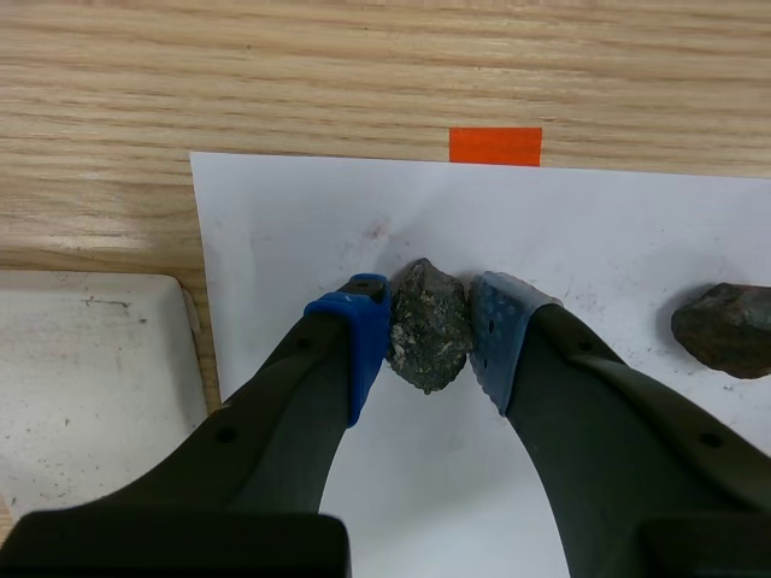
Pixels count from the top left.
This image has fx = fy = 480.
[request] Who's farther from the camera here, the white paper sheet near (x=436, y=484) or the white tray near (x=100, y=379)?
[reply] The white paper sheet
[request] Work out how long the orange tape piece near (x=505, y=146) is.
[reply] ~0.020 m
